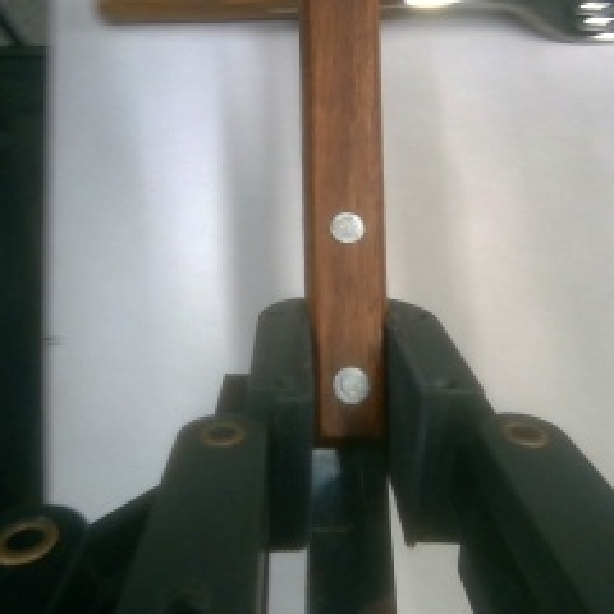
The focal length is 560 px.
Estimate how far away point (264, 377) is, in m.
0.076
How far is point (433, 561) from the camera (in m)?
0.131
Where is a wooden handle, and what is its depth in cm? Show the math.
Position in the image: (328, 290)
Edge pixels: (305, 222), (381, 221)
Size in the image = sqrt((381 - 305)^2 + (222 - 221)^2) = 76 px
Actual size ≈ 1.2 cm
Depth = focal length * actual size / size in the image = 560 * 1.2 / 76 = 8.8 cm
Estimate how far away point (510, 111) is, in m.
0.176
